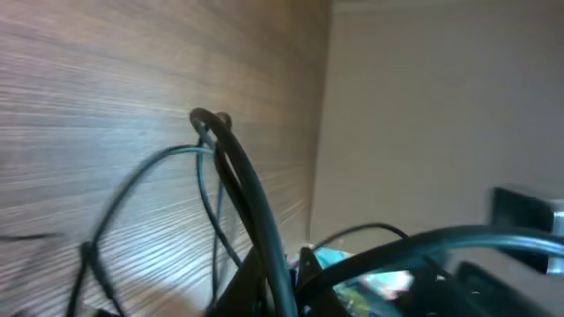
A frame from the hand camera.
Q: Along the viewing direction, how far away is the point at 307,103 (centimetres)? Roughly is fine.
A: 79 centimetres
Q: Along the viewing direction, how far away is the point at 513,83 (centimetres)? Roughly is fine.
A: 71 centimetres
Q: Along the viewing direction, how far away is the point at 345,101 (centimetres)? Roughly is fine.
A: 88 centimetres
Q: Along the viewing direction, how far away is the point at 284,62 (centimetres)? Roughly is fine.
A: 62 centimetres
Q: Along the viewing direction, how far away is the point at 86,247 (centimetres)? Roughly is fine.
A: 28 centimetres
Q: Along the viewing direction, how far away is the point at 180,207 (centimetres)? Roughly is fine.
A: 40 centimetres
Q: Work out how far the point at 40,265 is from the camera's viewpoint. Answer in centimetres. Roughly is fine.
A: 25 centimetres
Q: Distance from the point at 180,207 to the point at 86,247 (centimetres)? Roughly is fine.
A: 13 centimetres
